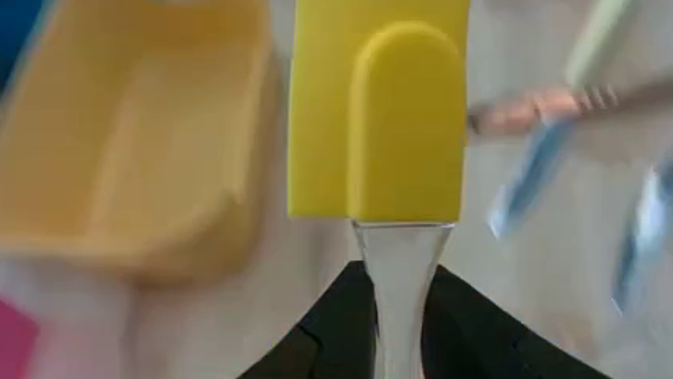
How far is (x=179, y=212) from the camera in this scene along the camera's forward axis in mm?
336

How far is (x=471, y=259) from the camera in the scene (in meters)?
0.28

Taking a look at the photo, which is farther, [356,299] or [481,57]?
[481,57]

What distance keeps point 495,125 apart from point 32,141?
0.28 meters

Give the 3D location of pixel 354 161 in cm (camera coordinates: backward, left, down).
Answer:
(-8.3, -0.3, -0.4)

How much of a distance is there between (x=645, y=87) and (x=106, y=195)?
35.6 centimetres

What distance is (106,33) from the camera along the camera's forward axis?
1.193 ft

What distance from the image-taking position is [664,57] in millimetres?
319

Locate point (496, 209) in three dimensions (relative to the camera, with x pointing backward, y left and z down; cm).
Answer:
(-29.4, -9.3, 1.1)

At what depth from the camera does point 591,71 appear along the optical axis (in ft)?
1.05

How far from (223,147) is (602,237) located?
9.57 inches

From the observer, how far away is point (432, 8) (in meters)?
0.08

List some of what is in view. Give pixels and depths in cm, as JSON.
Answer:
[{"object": "yellow spatula", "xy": [381, 59], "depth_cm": 8.1}]

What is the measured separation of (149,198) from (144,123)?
0.06 meters

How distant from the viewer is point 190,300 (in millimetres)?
306

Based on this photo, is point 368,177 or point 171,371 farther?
point 171,371

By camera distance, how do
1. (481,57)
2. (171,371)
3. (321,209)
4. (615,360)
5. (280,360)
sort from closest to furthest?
(280,360) < (321,209) < (615,360) < (171,371) < (481,57)

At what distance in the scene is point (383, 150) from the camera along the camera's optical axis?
3.22 inches
